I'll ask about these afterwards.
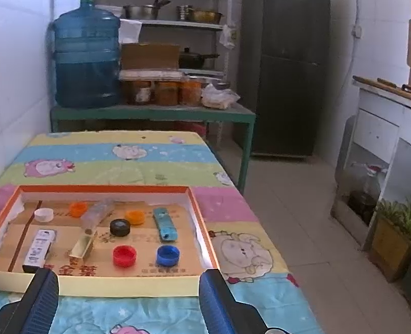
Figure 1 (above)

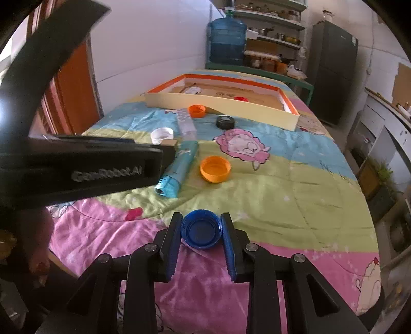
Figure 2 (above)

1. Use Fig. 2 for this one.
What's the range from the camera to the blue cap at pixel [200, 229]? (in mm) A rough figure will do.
114
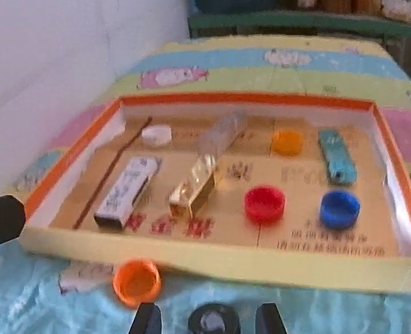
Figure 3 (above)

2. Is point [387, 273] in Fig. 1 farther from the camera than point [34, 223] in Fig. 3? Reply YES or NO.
YES
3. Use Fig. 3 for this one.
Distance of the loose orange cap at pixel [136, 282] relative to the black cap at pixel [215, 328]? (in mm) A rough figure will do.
65
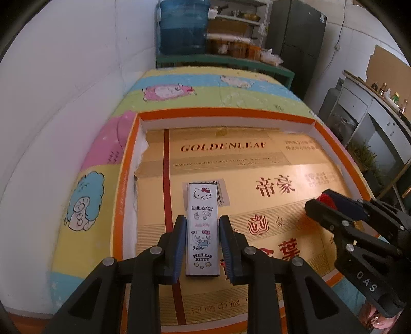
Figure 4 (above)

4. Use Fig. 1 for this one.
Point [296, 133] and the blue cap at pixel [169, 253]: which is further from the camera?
point [296, 133]
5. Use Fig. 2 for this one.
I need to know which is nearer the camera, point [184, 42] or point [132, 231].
point [132, 231]
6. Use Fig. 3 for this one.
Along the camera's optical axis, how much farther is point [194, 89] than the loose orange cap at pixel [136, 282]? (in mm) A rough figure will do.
282
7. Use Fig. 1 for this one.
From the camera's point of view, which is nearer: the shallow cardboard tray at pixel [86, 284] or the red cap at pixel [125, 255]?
shallow cardboard tray
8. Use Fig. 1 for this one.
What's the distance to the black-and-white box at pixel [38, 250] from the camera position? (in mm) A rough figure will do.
355
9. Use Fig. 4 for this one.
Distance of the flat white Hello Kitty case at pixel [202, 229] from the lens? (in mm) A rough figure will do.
119
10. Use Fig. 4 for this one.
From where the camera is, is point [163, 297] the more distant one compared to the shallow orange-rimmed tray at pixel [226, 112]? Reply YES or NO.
NO
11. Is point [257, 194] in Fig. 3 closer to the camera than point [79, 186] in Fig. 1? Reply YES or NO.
YES
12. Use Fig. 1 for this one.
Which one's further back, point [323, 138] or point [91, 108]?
point [323, 138]
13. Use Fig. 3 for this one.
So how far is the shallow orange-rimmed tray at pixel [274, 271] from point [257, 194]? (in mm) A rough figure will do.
77
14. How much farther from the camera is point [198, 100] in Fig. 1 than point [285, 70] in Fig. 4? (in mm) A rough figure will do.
595
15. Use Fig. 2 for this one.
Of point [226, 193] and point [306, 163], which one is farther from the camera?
point [306, 163]
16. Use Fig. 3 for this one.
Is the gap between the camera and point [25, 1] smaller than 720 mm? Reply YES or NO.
YES
